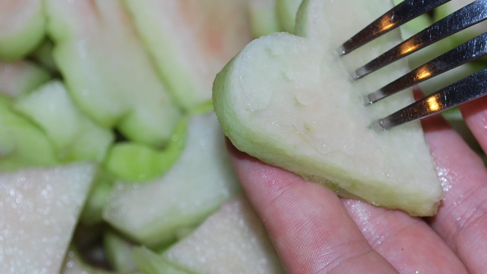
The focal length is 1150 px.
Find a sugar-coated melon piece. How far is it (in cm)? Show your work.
Location: (327, 103)
Opposite edges: (283, 34), (417, 215)
Size in pixels = sqrt((417 - 283)^2 + (215 - 34)^2) = 225 px
Physical size: about 4.4 cm
Depth = focal length * physical size / size in pixels = 1150 * 4.4 / 225 = 22.5 cm
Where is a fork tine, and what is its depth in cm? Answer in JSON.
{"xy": [427, 1], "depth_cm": 22.9}
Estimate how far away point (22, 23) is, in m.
0.27
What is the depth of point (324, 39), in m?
0.23
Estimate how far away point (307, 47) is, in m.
0.23
